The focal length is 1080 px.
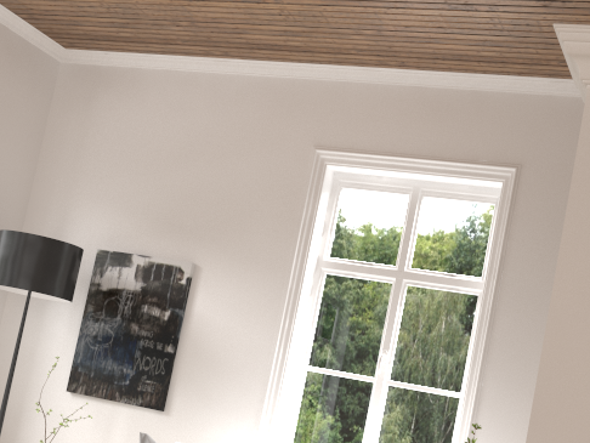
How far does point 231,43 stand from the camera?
6401mm

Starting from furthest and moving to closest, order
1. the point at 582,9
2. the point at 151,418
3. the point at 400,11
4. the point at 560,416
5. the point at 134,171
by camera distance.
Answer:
the point at 134,171
the point at 151,418
the point at 400,11
the point at 582,9
the point at 560,416

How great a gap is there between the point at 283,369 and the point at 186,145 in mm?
1566

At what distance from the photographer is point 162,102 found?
22.6 feet

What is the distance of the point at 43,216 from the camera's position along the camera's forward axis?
702 cm

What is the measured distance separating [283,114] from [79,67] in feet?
5.06

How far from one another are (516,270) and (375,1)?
1609mm

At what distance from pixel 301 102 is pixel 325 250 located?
899 millimetres

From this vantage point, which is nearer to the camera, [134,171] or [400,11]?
[400,11]

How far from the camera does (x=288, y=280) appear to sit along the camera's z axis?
20.5 ft

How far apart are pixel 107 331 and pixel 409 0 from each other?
2.77 m

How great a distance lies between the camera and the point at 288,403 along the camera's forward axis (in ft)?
20.5

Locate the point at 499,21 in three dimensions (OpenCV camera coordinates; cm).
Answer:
(99, -96, 528)

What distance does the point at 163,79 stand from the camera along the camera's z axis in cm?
692

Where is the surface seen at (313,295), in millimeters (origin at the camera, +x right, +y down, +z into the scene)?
(112, 440, 6375)

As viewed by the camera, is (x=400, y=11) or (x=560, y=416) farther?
(x=400, y=11)

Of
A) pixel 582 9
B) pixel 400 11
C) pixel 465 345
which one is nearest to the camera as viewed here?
pixel 582 9

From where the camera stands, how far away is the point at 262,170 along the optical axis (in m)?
6.50

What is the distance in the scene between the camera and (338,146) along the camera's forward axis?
6.35m

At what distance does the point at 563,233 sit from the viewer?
2370 mm

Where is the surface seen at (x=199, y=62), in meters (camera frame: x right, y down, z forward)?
(-0.59, -0.98, 6.79)

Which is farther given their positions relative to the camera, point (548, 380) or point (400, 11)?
point (400, 11)

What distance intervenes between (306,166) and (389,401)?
4.78ft
